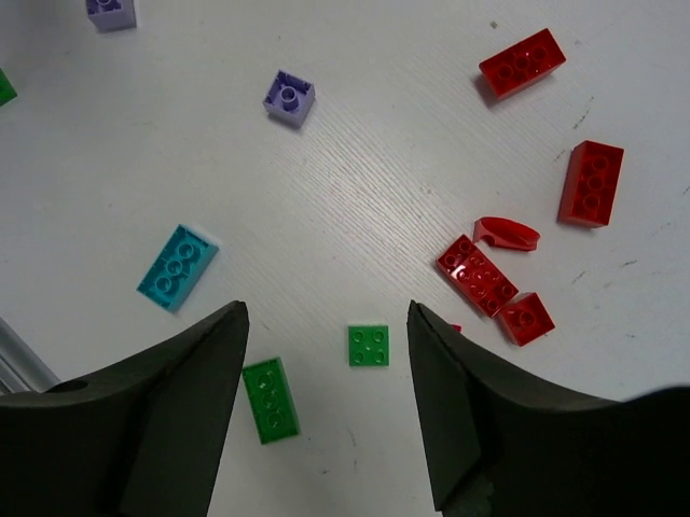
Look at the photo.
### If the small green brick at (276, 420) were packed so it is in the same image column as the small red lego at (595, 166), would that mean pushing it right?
yes

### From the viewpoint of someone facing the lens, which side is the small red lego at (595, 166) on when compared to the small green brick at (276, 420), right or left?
left

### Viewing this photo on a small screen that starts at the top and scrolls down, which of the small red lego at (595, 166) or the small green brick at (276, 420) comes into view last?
the small green brick

